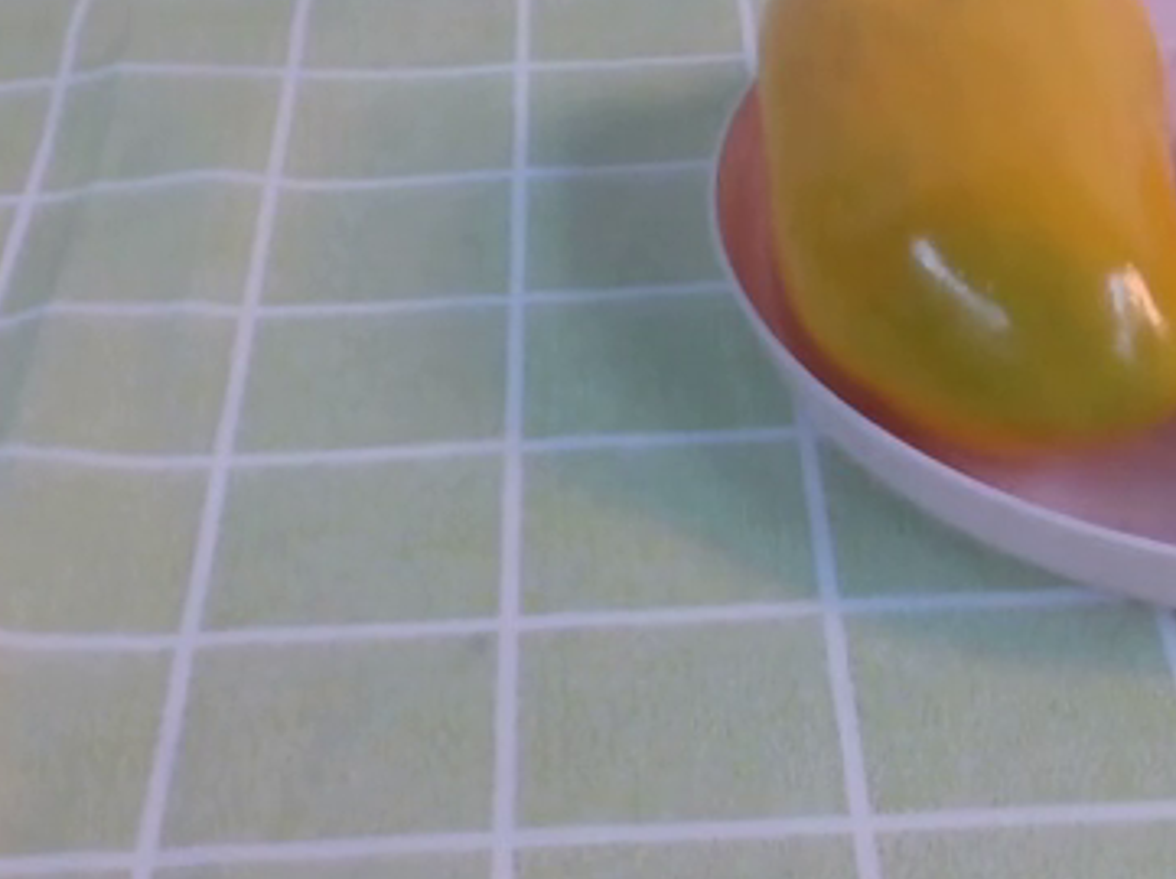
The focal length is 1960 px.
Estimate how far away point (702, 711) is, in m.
0.276
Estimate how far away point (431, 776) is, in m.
0.271
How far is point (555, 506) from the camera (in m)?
0.309
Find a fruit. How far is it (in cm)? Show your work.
Pixel: (972, 193)
Endpoints: (769, 205), (1168, 140)
Span in pixels = √((1168 − 769)² + (205 − 140)²) = 404 px
Actual span ≈ 6.1 cm
Distance = focal length × actual span / span in pixels = 1960 × 6.1 / 404 = 29.6 cm
